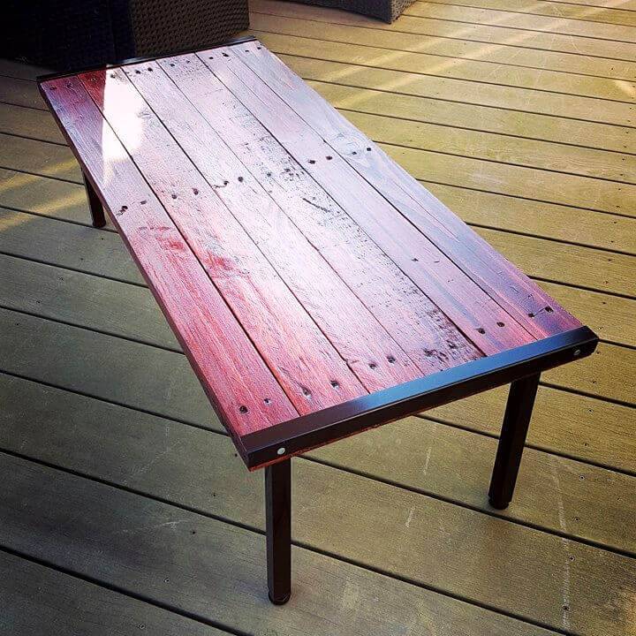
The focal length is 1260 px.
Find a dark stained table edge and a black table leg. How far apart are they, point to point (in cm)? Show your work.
Dark stained table edge: at (413, 396), depth: about 193.6 cm
Black table leg: at (279, 530), depth: about 203.4 cm
Gap in the image plane: about 30.6 cm
Depth gap = 203.4 - 193.6 = 9.8 cm
Total distance = sqrt(gap in the image plane^2 + depth gap^2) = sqrt(30.6^2 + 9.8^2) = 32.1 cm
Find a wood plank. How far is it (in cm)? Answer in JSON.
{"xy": [175, 275], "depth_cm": 215.9}
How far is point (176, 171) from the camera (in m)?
2.462
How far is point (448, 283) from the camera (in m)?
2.167
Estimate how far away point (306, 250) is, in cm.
223.9
